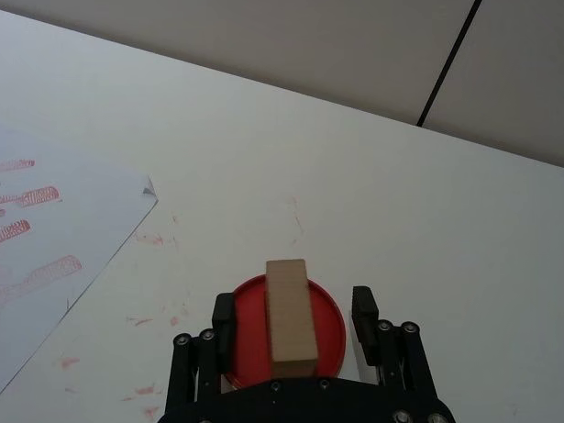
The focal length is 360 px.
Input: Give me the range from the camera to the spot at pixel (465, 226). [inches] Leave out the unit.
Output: 10.7
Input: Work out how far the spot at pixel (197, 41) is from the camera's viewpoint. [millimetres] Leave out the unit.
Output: 357
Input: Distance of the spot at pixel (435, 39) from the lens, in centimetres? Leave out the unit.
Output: 28.9
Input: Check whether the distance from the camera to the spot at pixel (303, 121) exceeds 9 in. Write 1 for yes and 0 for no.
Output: 1
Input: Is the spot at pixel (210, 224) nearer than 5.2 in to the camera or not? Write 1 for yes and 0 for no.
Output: 0
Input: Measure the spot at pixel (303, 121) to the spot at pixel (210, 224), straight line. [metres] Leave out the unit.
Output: 0.129
